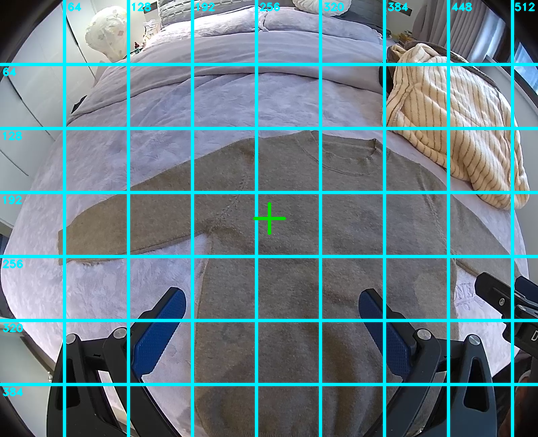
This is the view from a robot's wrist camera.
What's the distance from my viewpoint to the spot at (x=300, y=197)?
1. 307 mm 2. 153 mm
1. 307 mm
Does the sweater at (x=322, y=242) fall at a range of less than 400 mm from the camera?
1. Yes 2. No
1. Yes
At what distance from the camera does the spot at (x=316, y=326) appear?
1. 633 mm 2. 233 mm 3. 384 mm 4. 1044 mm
2. 233 mm
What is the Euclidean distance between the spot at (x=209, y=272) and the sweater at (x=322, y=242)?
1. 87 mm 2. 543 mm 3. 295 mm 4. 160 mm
4. 160 mm
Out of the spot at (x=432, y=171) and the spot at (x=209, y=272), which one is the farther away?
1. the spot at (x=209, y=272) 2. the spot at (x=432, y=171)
2. the spot at (x=432, y=171)
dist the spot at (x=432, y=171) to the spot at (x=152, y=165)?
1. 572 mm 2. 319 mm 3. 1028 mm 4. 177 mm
1. 572 mm
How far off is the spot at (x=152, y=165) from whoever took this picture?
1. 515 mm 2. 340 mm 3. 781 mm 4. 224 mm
2. 340 mm
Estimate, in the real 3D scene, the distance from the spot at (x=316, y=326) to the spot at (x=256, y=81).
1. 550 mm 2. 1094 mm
1. 550 mm
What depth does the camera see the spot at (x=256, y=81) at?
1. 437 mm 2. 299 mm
1. 437 mm
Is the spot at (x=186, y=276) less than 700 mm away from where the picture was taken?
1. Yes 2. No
1. Yes
